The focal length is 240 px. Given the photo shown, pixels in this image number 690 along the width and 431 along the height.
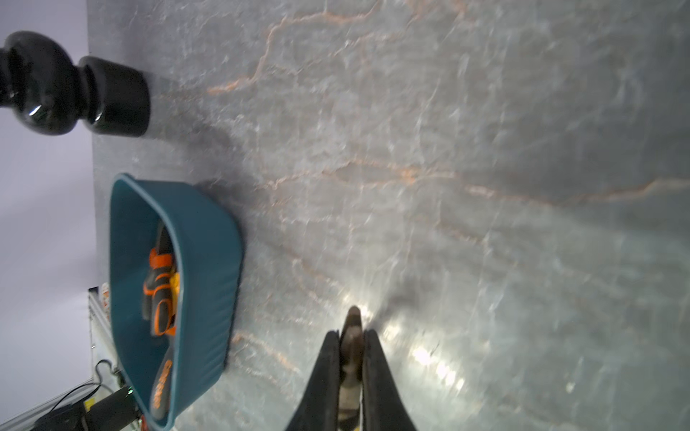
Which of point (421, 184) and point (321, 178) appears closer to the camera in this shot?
point (421, 184)

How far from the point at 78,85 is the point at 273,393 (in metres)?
0.392

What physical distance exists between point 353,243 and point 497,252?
9.3 cm

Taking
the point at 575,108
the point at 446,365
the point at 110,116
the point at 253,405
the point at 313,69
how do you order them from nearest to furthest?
the point at 575,108 < the point at 446,365 < the point at 313,69 < the point at 253,405 < the point at 110,116

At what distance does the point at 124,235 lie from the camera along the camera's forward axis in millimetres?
282

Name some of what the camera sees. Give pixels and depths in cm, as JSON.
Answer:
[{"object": "dark teal storage box", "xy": [209, 268], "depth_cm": 21.5}, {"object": "black vase", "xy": [74, 93], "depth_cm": 27.6}]

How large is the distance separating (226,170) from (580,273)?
0.286m

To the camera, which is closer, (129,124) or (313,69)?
(313,69)

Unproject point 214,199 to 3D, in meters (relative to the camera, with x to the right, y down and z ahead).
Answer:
(-0.151, -0.010, 0.274)

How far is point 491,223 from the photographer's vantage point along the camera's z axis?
135mm

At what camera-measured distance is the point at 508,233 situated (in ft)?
0.430

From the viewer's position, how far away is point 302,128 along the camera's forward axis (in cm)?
19.7

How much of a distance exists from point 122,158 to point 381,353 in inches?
20.41

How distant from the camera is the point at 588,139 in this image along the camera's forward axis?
0.111m

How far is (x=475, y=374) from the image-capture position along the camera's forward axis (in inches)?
5.80

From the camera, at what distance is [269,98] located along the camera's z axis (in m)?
0.213

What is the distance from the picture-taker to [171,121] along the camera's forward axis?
305mm

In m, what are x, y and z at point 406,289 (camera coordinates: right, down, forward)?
(0.041, 0.051, 0.165)
